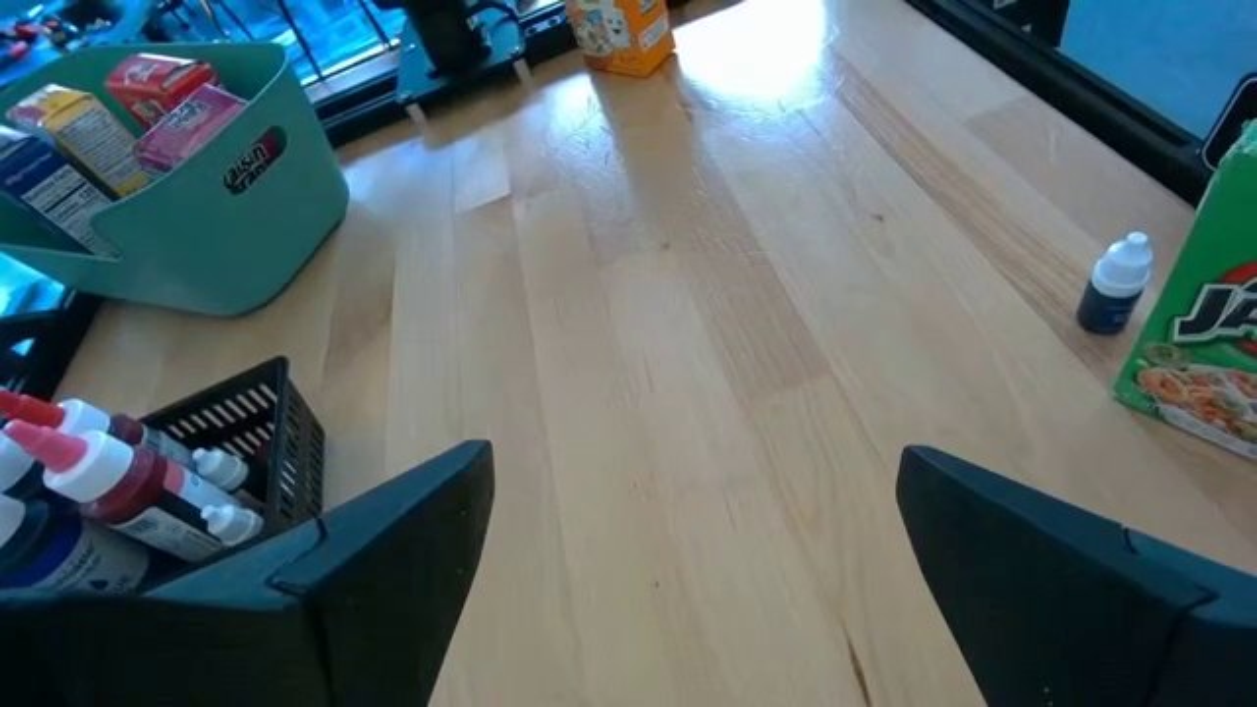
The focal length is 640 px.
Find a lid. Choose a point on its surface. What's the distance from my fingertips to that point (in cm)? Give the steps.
Where the fingertips would meet: pixel (693, 470), depth ≈ 11.0 cm
Lid: pixel (85, 460), depth ≈ 25.9 cm
Ahead = object depth - fingertip depth = 25.9 - 11.0 = 14.9 cm
Right of the fingertips ≈ -23.6 cm
Down from the fingertips ≈ 2.3 cm
Straight-line distance = √(ahead² + right² + down²) = √(14.9² + (-23.6)² + 2.3²) = 28.0 cm
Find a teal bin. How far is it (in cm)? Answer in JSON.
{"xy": [220, 228], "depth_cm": 41.7}
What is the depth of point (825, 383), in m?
0.30
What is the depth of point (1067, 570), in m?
0.07
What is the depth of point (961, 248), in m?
0.32
